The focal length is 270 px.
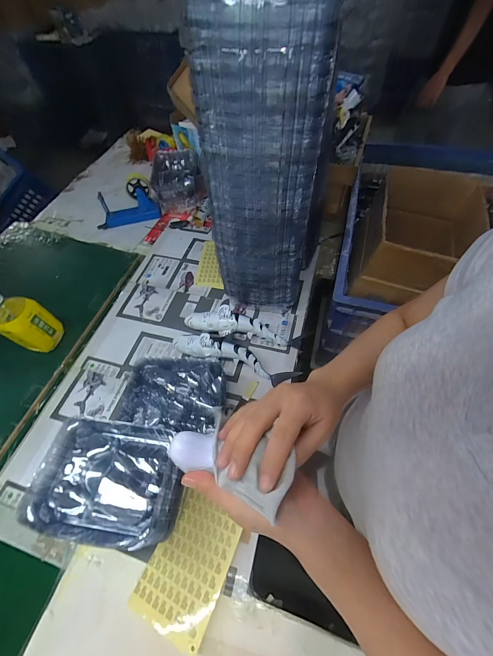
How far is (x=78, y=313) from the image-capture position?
0.830m

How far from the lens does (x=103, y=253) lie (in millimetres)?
961

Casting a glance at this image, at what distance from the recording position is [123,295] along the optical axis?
85.9 cm

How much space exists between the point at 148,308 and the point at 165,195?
45.3 cm

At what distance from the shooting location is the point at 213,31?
0.342 meters

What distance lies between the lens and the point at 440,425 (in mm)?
198

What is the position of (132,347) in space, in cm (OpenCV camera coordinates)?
(-31.6, 5.3, 75.9)

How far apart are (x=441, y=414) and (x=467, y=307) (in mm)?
90

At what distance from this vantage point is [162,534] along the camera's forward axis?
432 mm

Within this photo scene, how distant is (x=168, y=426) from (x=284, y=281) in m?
0.417

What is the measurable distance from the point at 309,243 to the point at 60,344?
0.767 meters

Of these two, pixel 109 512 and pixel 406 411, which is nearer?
pixel 406 411

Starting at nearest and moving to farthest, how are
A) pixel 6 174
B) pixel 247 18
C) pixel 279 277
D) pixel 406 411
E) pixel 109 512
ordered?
pixel 406 411
pixel 247 18
pixel 109 512
pixel 279 277
pixel 6 174

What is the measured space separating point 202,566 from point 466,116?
87.24 inches

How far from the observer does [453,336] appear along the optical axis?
8.66 inches

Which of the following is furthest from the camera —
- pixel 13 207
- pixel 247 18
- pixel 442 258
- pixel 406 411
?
pixel 13 207

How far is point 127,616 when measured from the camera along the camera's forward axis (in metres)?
0.468

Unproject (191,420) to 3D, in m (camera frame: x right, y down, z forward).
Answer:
(-0.115, 0.194, 0.572)

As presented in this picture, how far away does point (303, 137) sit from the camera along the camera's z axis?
1.359ft

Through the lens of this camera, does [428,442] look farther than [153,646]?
No

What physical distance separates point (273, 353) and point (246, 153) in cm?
45.7

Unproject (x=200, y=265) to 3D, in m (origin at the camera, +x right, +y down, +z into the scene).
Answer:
(-0.153, -0.206, 0.907)

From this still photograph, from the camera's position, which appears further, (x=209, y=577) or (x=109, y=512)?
(x=209, y=577)
